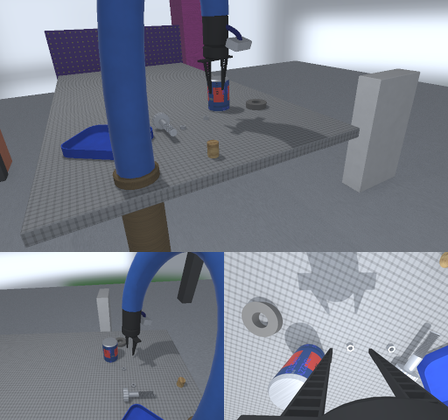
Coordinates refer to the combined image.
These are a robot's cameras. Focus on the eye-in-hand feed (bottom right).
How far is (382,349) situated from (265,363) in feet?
0.986

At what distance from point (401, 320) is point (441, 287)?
92 mm

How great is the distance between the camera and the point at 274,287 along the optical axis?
19.5 cm

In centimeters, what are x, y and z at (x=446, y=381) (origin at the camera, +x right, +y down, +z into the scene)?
(30.3, 12.5, 26.6)

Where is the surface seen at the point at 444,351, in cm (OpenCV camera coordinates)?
(25.2, 3.6, 22.5)

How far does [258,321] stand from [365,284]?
0.784ft

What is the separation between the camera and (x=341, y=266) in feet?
0.600

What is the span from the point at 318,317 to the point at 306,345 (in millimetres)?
70

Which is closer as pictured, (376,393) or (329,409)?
(376,393)

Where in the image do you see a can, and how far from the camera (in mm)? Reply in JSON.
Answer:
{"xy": [294, 374], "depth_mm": 134}

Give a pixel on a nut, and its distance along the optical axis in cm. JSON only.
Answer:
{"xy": [350, 349], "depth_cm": 23.4}

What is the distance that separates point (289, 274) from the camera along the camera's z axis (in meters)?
0.188

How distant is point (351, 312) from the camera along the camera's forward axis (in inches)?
8.26

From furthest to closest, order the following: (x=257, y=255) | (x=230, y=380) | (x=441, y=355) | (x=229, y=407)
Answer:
(x=229, y=407) → (x=230, y=380) → (x=441, y=355) → (x=257, y=255)

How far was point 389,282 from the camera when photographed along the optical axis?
0.627 feet

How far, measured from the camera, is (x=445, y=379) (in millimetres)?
263

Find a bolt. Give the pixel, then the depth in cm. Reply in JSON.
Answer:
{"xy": [418, 357], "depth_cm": 21.0}

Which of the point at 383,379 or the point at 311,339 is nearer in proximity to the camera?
the point at 311,339

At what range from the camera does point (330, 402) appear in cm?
29.9

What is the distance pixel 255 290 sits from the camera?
19.7 cm
